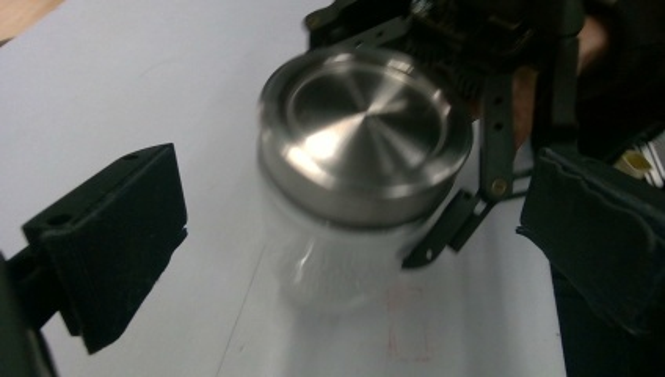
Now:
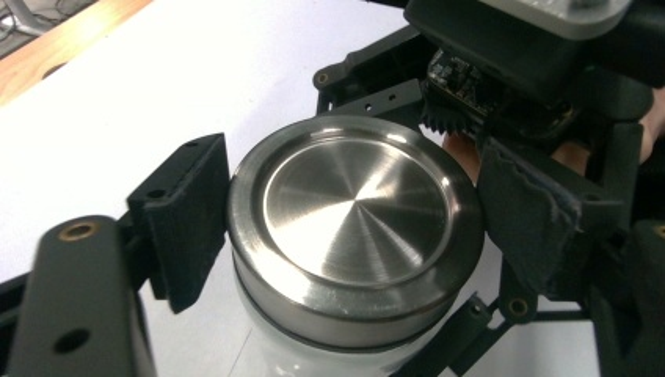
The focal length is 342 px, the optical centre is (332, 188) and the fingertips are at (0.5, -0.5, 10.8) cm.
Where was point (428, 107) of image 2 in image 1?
[412, 41]
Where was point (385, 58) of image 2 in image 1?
[368, 1]
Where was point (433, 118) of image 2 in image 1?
[416, 50]
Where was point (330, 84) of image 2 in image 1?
[321, 26]
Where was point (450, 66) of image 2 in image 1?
[431, 2]
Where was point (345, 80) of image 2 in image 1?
[335, 22]
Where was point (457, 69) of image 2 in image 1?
[437, 4]
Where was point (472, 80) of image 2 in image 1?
[450, 13]
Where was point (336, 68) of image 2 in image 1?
[324, 11]
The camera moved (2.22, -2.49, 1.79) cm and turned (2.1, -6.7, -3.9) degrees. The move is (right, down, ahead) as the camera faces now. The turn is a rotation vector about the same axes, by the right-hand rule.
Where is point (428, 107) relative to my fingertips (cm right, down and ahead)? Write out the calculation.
Same point in image 1: (412, 41)
Lens distortion: small
With the camera's turn undone = (412, 41) rotated by (-2.1, 6.7, 3.9) degrees = (464, 58)
Shift in y = 58 − 107 = -49 px
Pixels from centre = 58 − 188 = -130 px
Depth = (focal length × move down − pixels from centre × move ahead) ÷ shift = (342 × (-2.49) − (-130) × 1.79) ÷ (-49) = (-851.58 − (-232.7)) ÷ (-49) = -618.88 ÷ (-49) = 12.6 cm
Right of the camera = (x − centre x) × depth ÷ focal length = (428 − 332) × 12.6 ÷ 342 = 3.5 cm
Down from the camera = (y − centre y) × depth ÷ focal length = (107 − 188) × 12.6 ÷ 342 = -3.0 cm
From the fingertips = (right, down, depth) − fingertips = (3.5, -3.0, 12.6) − (0.5, -0.5, 10.8) = (3.0, -2.5, 1.8) cm
Is that point where the fingertips would close? no
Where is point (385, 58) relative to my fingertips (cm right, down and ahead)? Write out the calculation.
Same point in image 1: (368, 1)
Lens distortion: small
With the camera's turn undone = (368, 1) rotated by (-2.1, 6.7, 3.9) degrees = (420, 17)
Shift in y = 17 − 58 = -41 px
Pixels from centre = 17 − 188 = -171 px
Depth = (focal length × move down − pixels from centre × move ahead) ÷ shift = (342 × (-2.49) − (-171) × 1.79) ÷ (-41) = (-851.58 − (-306.09)) ÷ (-41) = -545.49 ÷ (-41) = 13.3 cm
Right of the camera = (x − centre x) × depth ÷ focal length = (385 − 332) × 13.3 ÷ 342 = 2.1 cm
Down from the camera = (y − centre y) × depth ÷ focal length = (58 − 188) × 13.3 ÷ 342 = -5.1 cm
From the fingertips = (right, down, depth) − fingertips = (2.1, -5.1, 13.3) − (0.5, -0.5, 10.8) = (1.6, -4.6, 2.5) cm
Is that point where the fingertips would close? no
